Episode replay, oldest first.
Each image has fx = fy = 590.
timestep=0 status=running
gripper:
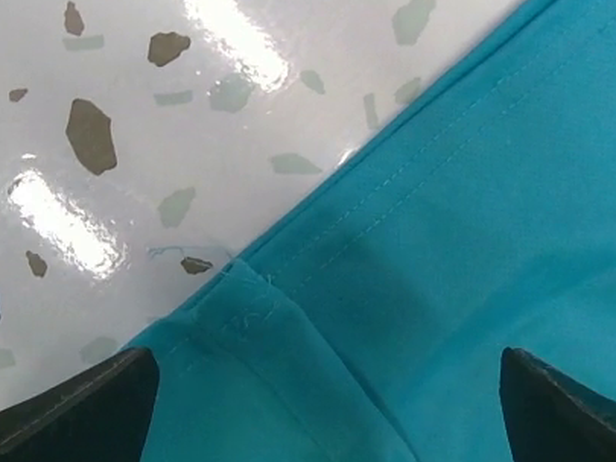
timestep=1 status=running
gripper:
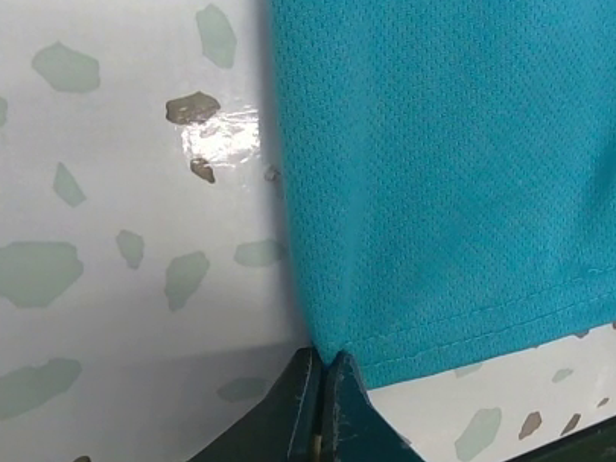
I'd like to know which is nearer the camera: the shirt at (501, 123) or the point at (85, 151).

The point at (85, 151) is closer to the camera.

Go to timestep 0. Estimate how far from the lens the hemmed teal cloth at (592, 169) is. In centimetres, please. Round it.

Around 19 cm.

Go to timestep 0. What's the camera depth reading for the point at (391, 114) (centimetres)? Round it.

I'd estimate 18 cm.

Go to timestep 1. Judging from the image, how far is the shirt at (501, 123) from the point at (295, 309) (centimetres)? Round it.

Straight line: 7 cm.

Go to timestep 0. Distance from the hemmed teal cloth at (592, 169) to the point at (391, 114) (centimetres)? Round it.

That's roughly 7 cm.

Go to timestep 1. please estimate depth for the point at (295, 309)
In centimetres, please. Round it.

Its depth is about 14 cm.

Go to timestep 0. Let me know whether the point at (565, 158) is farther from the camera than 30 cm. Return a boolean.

false

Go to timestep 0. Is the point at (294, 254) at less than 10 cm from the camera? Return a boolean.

false

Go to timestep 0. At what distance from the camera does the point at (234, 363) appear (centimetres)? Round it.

The depth is 18 cm.

